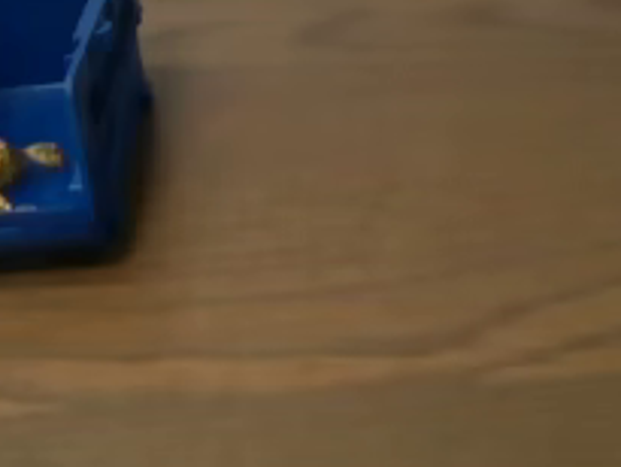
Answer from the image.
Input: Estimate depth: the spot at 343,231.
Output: Its depth is about 40.4 cm.
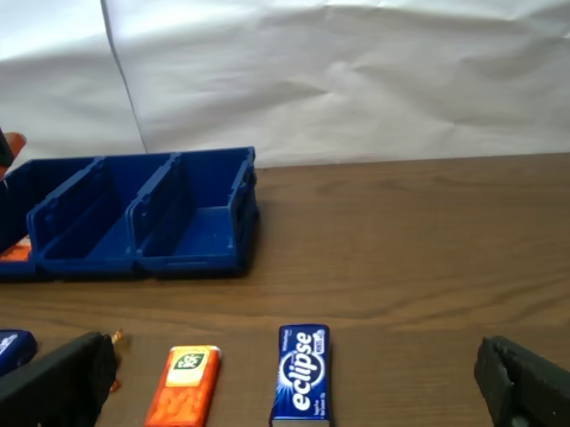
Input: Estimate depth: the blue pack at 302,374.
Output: Its depth is about 25.2 cm.
